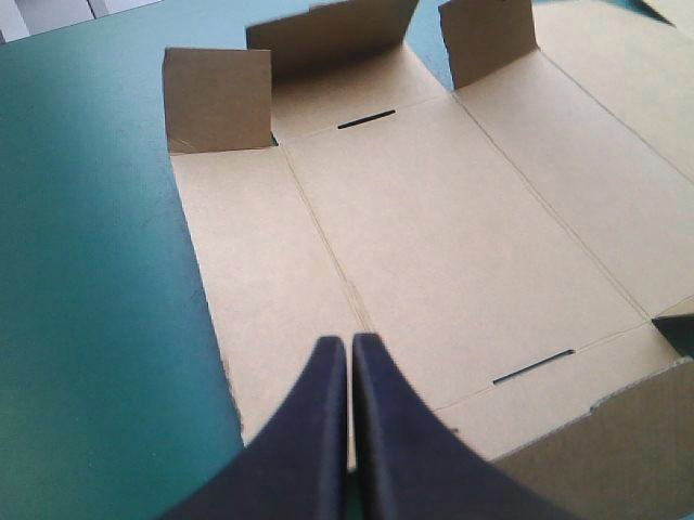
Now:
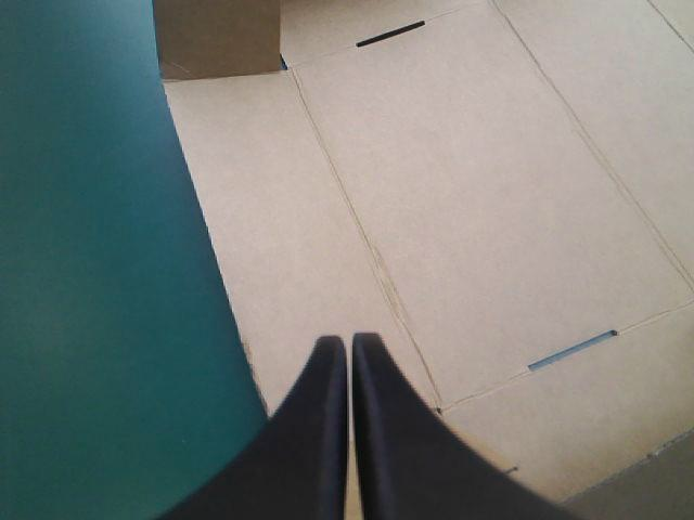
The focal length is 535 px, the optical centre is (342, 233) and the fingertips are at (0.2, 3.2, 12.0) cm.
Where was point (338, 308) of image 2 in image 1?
[314, 332]
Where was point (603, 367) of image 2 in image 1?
[563, 382]
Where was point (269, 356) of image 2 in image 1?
[247, 372]
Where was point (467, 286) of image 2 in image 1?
[435, 313]
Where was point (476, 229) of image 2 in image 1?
[442, 266]
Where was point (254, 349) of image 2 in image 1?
[233, 366]
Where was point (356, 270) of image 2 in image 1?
[332, 300]
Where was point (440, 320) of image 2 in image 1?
[410, 342]
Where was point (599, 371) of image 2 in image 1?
[559, 384]
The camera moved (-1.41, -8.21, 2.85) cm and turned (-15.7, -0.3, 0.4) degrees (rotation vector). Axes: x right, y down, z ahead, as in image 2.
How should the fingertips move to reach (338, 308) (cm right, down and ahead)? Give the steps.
Match in image 1: (314, 332)
Lens distortion: small
With the camera's turn undone = (314, 332) rotated by (15.7, 0.3, -0.4) degrees = (317, 184)
Disparity in y = 184 - 308 = -124 px
Pixels from centre = 184 - 233 = -49 px
Depth = (focal length · move down - pixels from centre · move ahead) / disparity = (535 · (-8.21) - (-49) · 2.85) / (-124) = (-4392.35 - (-139.65)) / (-124) = -4252.7 / (-124) = 34.3 cm
Right of the camera = (x - centre x) · depth / focal length = (338 - 342) · 34.3 / 535 = -0.3 cm
Down from the camera = (y - centre y) · depth / focal length = (308 - 233) · 34.3 / 535 = 4.8 cm
Offset = (right, down, depth) - fingertips = (-0.3, 4.8, 34.3) - (0.2, 3.2, 12.0) = (-0.5, 1.6, 22.3) cm
Between the fingers? no
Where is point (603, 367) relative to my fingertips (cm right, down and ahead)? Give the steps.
Match in image 1: (563, 382)
Lens distortion: small
With the camera's turn undone = (563, 382) rotated by (15.7, 0.3, -0.4) degrees = (559, 230)
Disparity in y = 230 - 367 = -137 px
Pixels from centre = 230 - 233 = -3 px
Depth = (focal length · move down - pixels from centre · move ahead) / disparity = (535 · (-8.21) - (-3) · 2.85) / (-137) = (-4392.35 - (-8.55)) / (-137) = -4383.8 / (-137) = 32.0 cm
Right of the camera ≈ 15.4 cm
Down from the camera ≈ 8.0 cm
Offset = (right, down, depth) - fingertips = (15.4, 8.0, 32.0) - (0.2, 3.2, 12.0) = (15.2, 4.8, 20.0) cm
Between the fingers? no
